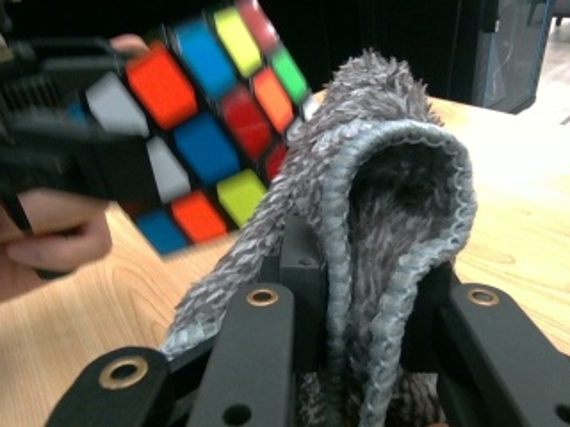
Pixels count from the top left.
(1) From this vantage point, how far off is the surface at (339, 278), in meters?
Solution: roughly 0.08 m
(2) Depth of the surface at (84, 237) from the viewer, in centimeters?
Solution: roughly 20 cm
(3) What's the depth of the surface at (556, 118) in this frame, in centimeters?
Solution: roughly 169 cm
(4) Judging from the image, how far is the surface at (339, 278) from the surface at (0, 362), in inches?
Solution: roughly 12 in
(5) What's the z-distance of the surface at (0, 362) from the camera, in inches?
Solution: roughly 11 in
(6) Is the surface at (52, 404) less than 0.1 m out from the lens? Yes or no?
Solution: no
